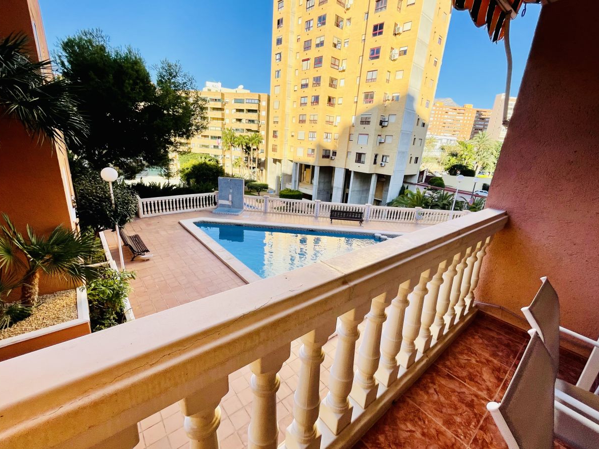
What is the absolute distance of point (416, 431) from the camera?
1346 mm

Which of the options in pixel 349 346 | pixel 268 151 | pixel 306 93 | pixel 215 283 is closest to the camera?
pixel 349 346

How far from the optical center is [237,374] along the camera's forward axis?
2968mm

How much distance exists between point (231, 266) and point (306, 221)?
17.5ft

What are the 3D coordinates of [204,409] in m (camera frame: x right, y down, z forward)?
(-0.21, 0.42, 0.62)

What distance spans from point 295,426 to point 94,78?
13608 mm

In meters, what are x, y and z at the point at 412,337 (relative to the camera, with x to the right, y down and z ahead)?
(0.60, 0.60, 1.47)

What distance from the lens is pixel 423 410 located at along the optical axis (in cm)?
145

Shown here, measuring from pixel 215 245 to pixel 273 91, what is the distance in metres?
22.8

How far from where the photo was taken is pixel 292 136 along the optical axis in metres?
25.5

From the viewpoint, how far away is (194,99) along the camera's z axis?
13.6 m

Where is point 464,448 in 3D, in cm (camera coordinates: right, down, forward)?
(78, 105, 129)

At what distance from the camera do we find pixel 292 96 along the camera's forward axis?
25.1m

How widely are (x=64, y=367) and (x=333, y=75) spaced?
2525 cm

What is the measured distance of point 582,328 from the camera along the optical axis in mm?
1972

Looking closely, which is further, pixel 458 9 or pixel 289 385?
pixel 289 385

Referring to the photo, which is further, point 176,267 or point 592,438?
point 176,267

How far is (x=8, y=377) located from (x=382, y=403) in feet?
4.71

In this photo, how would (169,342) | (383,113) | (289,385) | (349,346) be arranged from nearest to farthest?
(169,342), (349,346), (289,385), (383,113)

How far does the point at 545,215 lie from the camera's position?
1.96 m

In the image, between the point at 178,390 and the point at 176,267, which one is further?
the point at 176,267

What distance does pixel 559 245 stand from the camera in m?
1.94

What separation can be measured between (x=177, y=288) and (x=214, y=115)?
4305 cm
